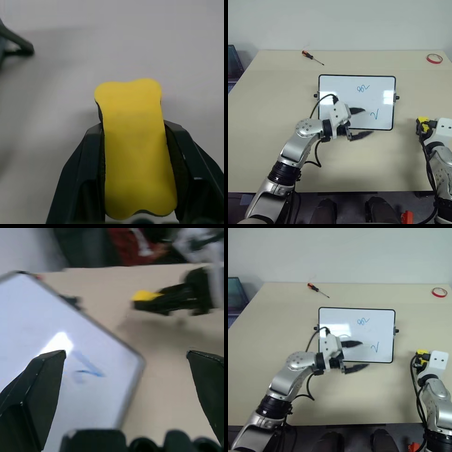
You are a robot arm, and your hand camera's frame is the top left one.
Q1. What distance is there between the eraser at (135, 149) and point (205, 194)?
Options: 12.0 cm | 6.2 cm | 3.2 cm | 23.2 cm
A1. 3.2 cm

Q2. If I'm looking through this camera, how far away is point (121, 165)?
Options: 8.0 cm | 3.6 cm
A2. 8.0 cm

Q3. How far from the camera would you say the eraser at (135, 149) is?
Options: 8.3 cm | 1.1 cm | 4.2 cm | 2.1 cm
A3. 8.3 cm

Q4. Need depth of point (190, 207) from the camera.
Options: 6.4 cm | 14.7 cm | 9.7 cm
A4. 6.4 cm

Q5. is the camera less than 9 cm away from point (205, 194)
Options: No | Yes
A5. Yes

